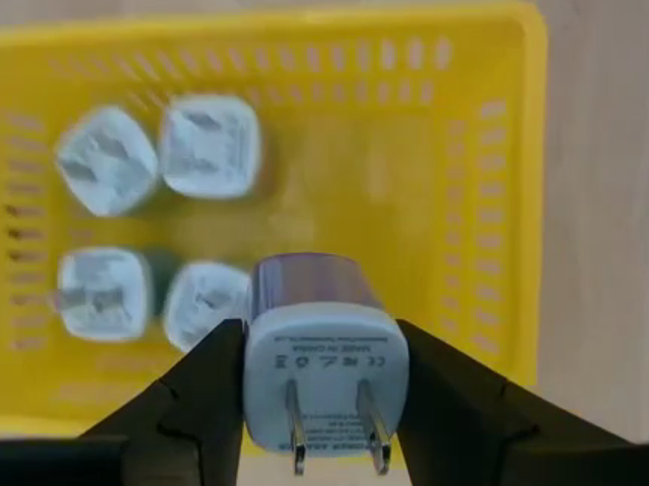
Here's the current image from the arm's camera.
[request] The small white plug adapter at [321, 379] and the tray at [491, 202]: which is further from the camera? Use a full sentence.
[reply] For the small white plug adapter at [321, 379] versus the tray at [491, 202], the deeper object is the tray.
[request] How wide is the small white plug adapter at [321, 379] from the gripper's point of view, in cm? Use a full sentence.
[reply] The span of the small white plug adapter at [321, 379] from edge to edge is 3.0 centimeters.
